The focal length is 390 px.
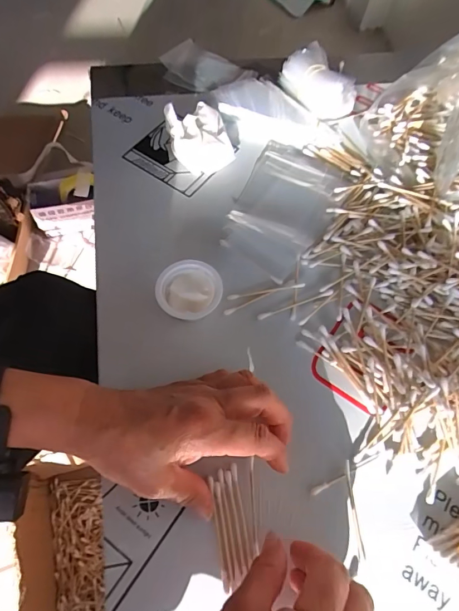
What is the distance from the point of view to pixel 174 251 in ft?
1.255

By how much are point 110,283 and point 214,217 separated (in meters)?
0.120

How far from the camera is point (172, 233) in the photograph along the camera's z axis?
1.279 ft

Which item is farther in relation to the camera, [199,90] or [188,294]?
[199,90]

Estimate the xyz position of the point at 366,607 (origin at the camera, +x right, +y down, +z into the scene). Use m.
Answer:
(0.079, 0.175, 0.226)

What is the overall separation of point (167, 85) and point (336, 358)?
15.08 inches

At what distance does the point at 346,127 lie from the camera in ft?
1.530

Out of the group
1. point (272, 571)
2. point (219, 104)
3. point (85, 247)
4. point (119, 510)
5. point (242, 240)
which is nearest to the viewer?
point (272, 571)

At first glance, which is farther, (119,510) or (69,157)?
(69,157)

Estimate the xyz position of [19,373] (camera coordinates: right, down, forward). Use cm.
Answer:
(-14.2, 4.6, 26.4)

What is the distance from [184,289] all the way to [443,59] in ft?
1.316

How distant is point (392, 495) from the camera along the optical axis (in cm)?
29.3

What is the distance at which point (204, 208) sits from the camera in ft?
1.310

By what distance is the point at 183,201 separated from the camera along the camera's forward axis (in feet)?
1.330

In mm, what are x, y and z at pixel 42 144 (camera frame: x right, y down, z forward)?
(-473, -407, 988)

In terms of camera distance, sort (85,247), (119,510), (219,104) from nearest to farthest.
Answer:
(119,510) → (219,104) → (85,247)

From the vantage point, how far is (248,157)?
0.432 meters

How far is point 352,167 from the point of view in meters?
0.428

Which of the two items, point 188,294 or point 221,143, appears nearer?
point 188,294

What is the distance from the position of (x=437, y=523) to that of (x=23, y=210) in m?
0.875

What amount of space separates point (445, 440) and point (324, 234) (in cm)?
20.3

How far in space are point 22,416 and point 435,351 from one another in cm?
32.3

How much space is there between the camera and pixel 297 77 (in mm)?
445
